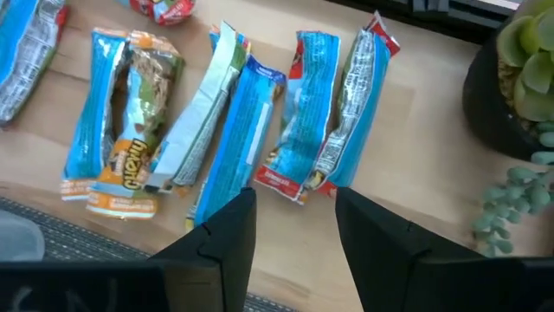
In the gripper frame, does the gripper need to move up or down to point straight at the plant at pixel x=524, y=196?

Down

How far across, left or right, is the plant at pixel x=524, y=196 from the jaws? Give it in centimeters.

Right 13.3 centimeters

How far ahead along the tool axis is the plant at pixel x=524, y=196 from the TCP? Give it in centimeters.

Approximately 4.7 centimeters

